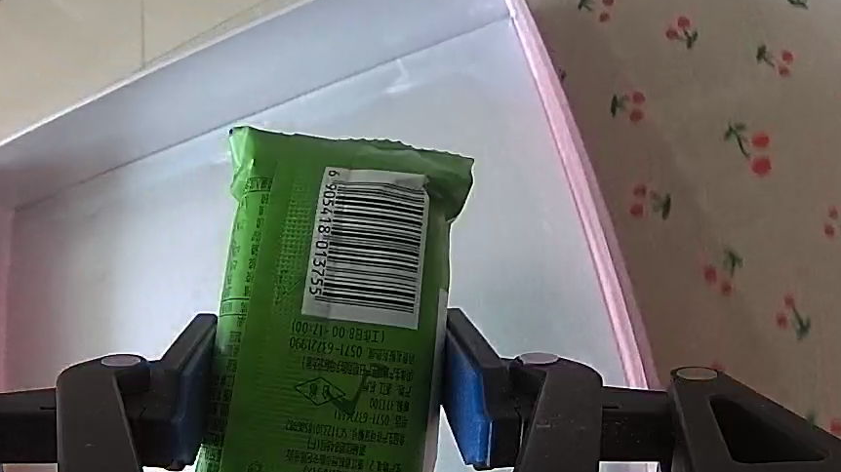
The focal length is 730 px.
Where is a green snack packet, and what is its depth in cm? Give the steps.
Position in the image: (338, 330)
Edges: (217, 324), (438, 347)
Span in the image = √((438 − 217)² + (347 − 324)²) = 222 px
Physical span ≈ 3.6 cm
Depth = focal length × physical span / span in the image = 730 × 3.6 / 222 = 11.8 cm
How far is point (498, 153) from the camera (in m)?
0.23
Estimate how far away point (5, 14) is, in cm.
106.6
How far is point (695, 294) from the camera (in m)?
0.18
